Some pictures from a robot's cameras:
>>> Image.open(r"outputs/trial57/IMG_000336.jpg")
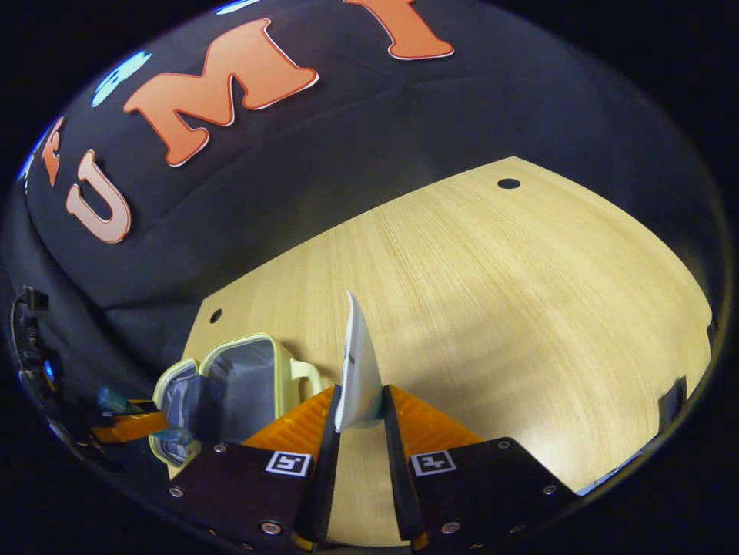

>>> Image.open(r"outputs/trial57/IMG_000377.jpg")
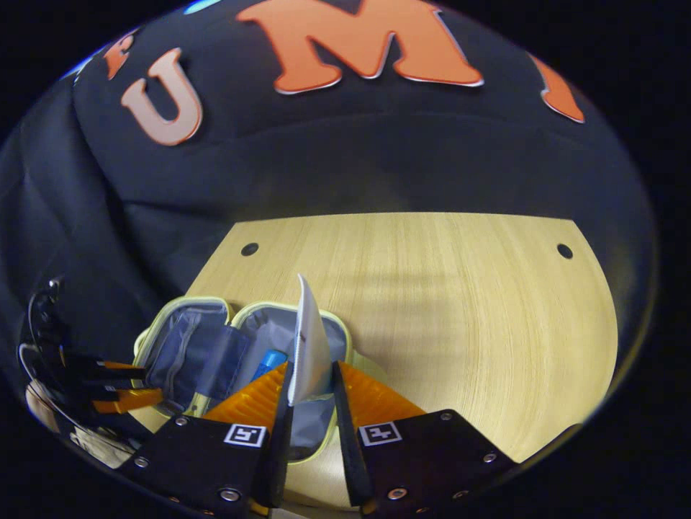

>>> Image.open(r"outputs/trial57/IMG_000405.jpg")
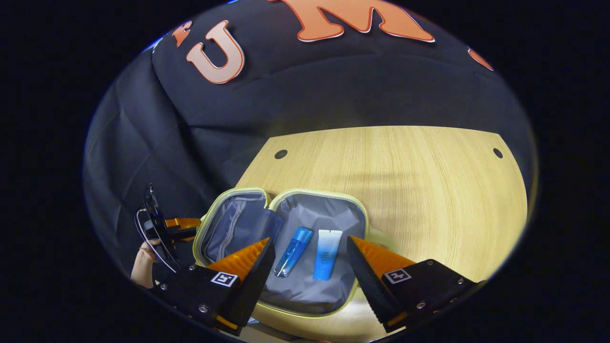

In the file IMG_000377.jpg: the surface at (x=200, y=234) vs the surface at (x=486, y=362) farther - The surface at (x=200, y=234)
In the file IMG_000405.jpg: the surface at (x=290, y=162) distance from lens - 21.8in
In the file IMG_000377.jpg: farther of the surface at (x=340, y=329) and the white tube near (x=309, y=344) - The surface at (x=340, y=329)
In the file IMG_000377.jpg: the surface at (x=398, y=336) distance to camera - 14.5in
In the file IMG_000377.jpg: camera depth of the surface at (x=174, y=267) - 30.1in
